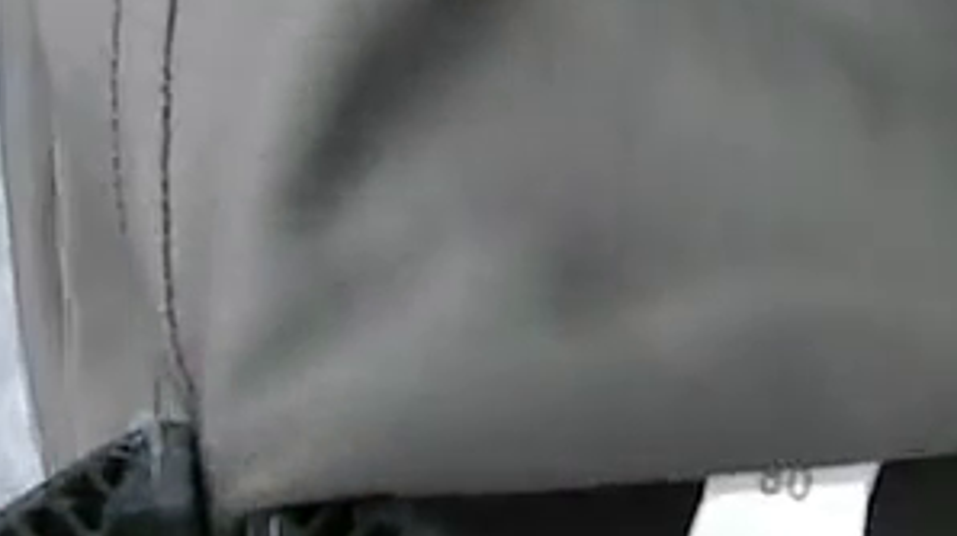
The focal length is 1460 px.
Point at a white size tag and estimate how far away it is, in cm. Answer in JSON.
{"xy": [781, 527], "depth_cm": 13.4}
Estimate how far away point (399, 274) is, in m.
0.131
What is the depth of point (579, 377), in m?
0.128
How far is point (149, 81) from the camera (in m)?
0.139
